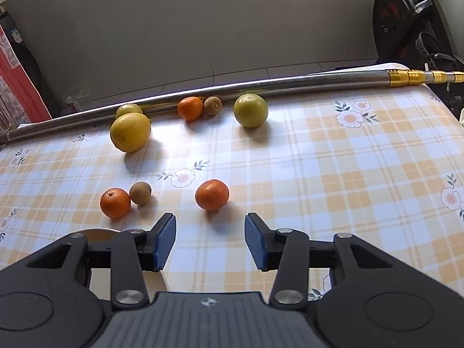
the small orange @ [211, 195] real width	3.5 centimeters.
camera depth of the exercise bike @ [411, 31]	74.1 centimeters.
